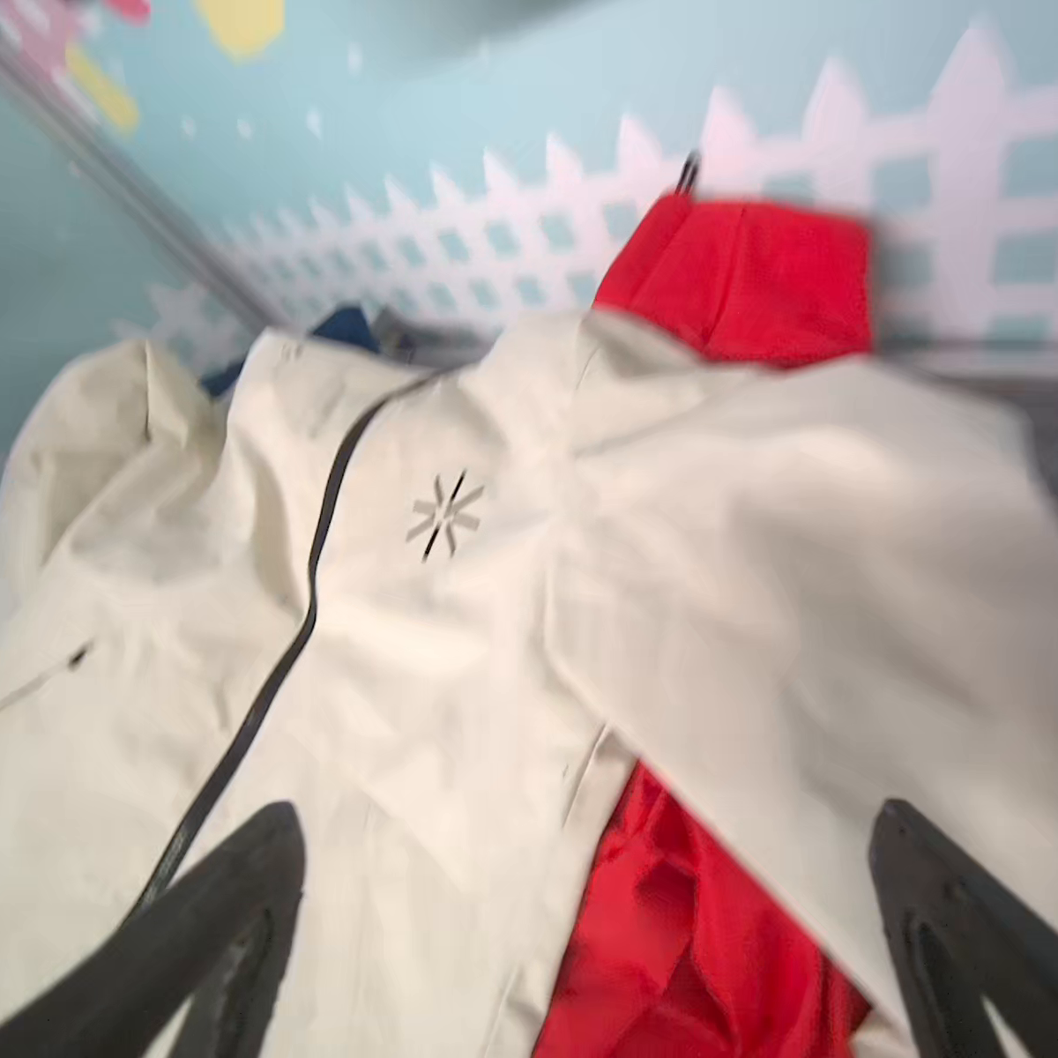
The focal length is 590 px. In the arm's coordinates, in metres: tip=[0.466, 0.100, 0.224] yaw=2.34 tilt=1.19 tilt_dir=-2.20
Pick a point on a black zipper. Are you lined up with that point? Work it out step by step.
Black zipper: pixel (228, 762)
Spot straight below the gripper: (761, 944)
Error right in the image ~ -0.307 m
Error up in the image ~ 0.097 m
Image right, in the arm's axes = (cos(yaw), sin(yaw)) = (cos(2.34), sin(2.34)) = (-0.696, 0.718)
Image up, in the arm's axes = (-sin(yaw), cos(yaw)) = (-0.718, -0.696)
Move = error right * image right + error up * image up = -0.307 * (-0.696, 0.718) + 0.097 * (-0.718, -0.696) = (0.144, -0.288) m
Goal = tip + move = (0.466, 0.100) + (0.144, -0.288) = (0.610, -0.188) m
Length of the move = sqrt(0.144**2 + (-0.288)**2) = 0.322 m
Lined up (within 0.02 m)? 0.322 >= 0.02, so no
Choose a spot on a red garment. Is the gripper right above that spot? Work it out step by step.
Red garment: pixel (693, 975)
Spot straight below the gripper: (761, 944)
Error right in the image ~ -0.029 m
Error up in the image ~ -0.005 m
Image right, in the arm's axes = (cos(yaw), sin(yaw)) = (cos(2.34), sin(2.34)) = (-0.696, 0.718)
Image up, in the arm's axes = (-sin(yaw), cos(yaw)) = (-0.718, -0.696)
Move = error right * image right + error up * image up = -0.029 * (-0.696, 0.718) + (-0.005) * (-0.718, -0.696) = (0.024, -0.017) m
Goal = tip + move = (0.466, 0.100) + (0.024, -0.017) = (0.490, 0.083) m
Length of the move = sqrt(0.024**2 + (-0.017)**2) = 0.029 m
Lined up (within 0.02 m)? 0.029 >= 0.02, so no
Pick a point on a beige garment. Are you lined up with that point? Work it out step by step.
Beige garment: pixel (770, 578)
Spot straight below the gripper: (761, 944)
Error right in the image ~ 0.030 m
Error up in the image ~ 0.095 m
Image right, in the arm's axes = (cos(yaw), sin(yaw)) = (cos(2.34), sin(2.34)) = (-0.696, 0.718)
Image up, in the arm's axes = (-sin(yaw), cos(yaw)) = (-0.718, -0.696)
Move = error right * image right + error up * image up = 0.030 * (-0.696, 0.718) + 0.095 * (-0.718, -0.696) = (-0.089, -0.045) m
Goal = tip + move = (0.466, 0.100) + (-0.089, -0.045) = (0.377, 0.055) m
Length of the move = sqrt((-0.089)**2 + (-0.045)**2) = 0.100 m
Lined up (within 0.02 m)? 0.100 >= 0.02, so no
